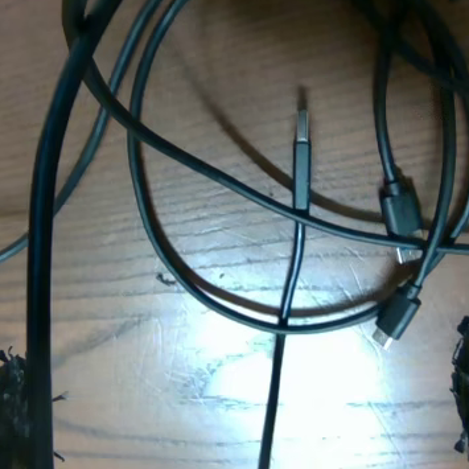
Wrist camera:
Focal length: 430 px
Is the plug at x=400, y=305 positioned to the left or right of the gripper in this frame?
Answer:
right
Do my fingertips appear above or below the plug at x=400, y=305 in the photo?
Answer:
below
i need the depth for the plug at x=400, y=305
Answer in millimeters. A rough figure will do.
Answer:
180
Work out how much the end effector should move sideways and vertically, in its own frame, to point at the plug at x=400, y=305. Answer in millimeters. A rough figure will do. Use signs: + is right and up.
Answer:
[70, -33]
